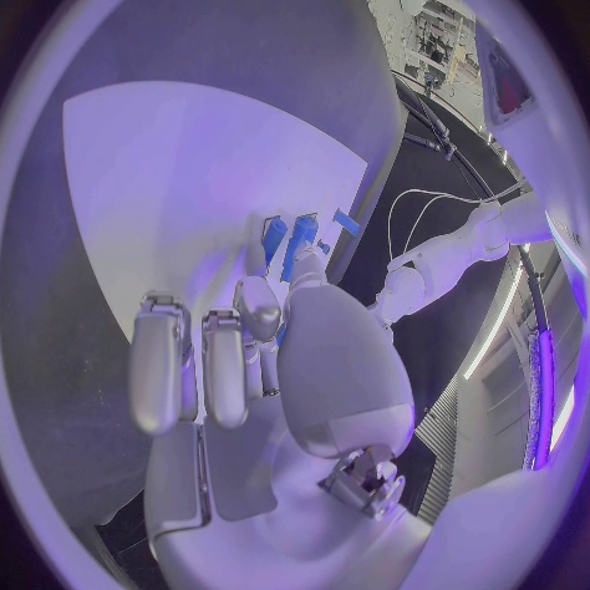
Operator: How far is point 276,143 to point 148,273? In inches, please.
Robot: 4.4
Operator: Depth estimate for point 310,219, please. In inches, please.
Robot: 6.4
Operator: What distance separates point 197,204 from point 299,146? In inches, please.
Robot: 3.7
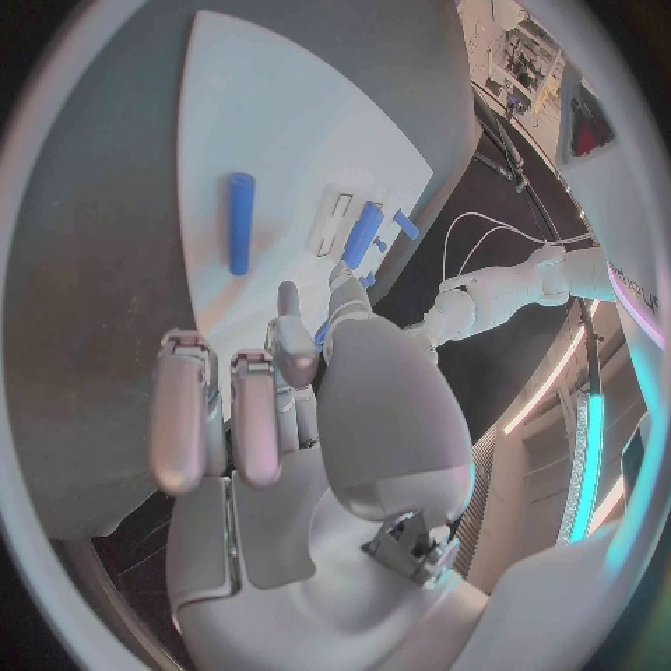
Operator: How far is point 455,318 to point 284,188? In inches, please.
Robot: 14.6
Operator: Depth estimate for point 315,323, please. In inches, please.
Robot: 13.5
Operator: What distance separates point 471,193 from point 308,274? In inches, please.
Robot: 28.2
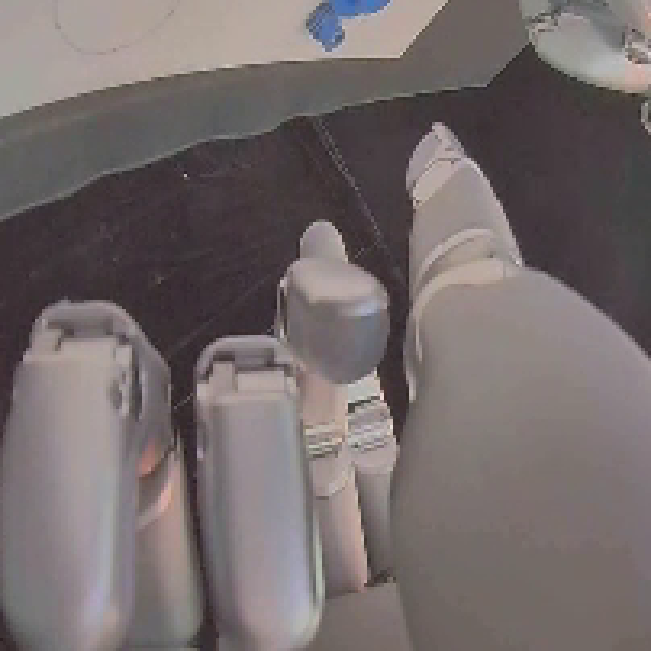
Operator: How far is point 243,46 to point 610,243? In inches, please.
Robot: 33.3
Operator: Depth estimate for point 646,185, please. In inches, please.
Robot: 28.3
Operator: What distance separates point 204,188 from point 623,278? In inches, please.
Robot: 35.6
